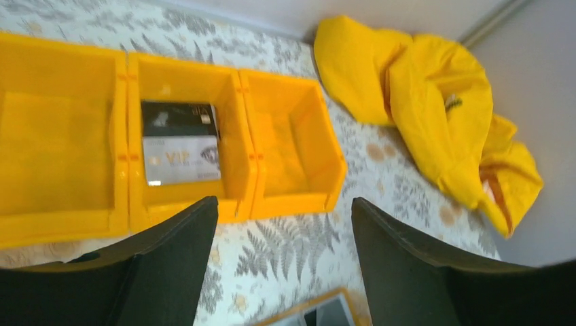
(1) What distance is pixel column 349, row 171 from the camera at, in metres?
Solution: Roughly 0.475 m.
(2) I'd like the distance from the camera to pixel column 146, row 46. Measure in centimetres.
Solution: Roughly 40.5 cm.
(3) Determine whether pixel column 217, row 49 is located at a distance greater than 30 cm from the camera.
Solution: Yep.
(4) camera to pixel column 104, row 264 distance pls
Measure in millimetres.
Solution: Roughly 66 mm.
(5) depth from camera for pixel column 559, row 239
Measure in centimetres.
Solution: Roughly 53.3 cm.
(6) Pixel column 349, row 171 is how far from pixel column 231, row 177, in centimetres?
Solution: Roughly 21.0 cm.
